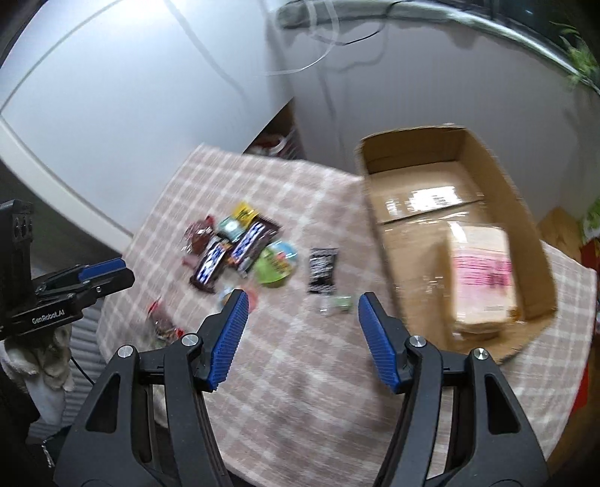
Along the camera's depth axis, how much farther is point (272, 66) than the green round pack located at (276, 264)? Answer in a sentence.
Seen from the camera, point (272, 66) lies further off than the green round pack located at (276, 264) by about 0.283 metres.
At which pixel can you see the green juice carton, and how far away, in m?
The camera can't see the green juice carton from here.
